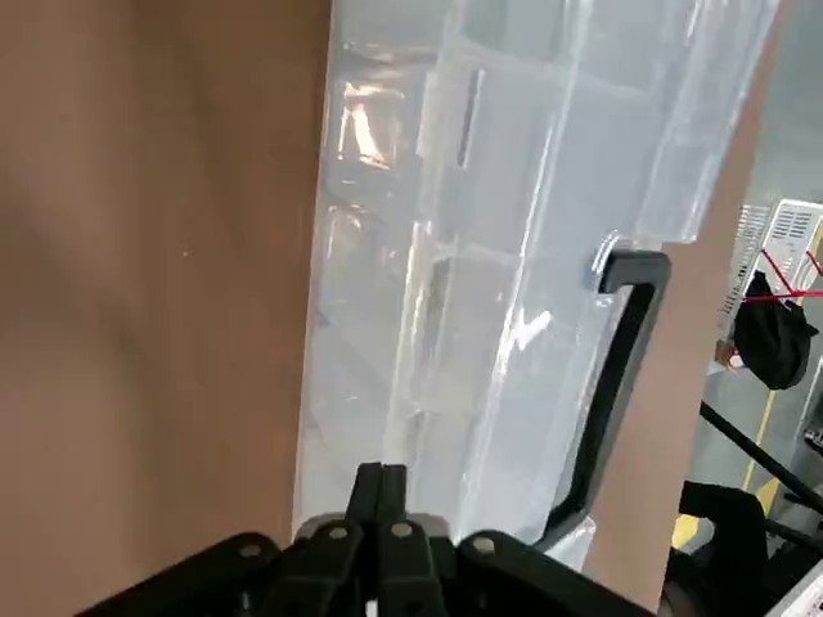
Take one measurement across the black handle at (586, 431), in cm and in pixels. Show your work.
Physical span ≈ 13.0 cm
Opposite edges: (551, 546), (643, 251)
Span in pixels = √((643 - 551)² + (546 - 251)²) = 309 px
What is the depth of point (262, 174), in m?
0.21
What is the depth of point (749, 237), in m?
1.58
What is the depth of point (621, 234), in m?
0.19
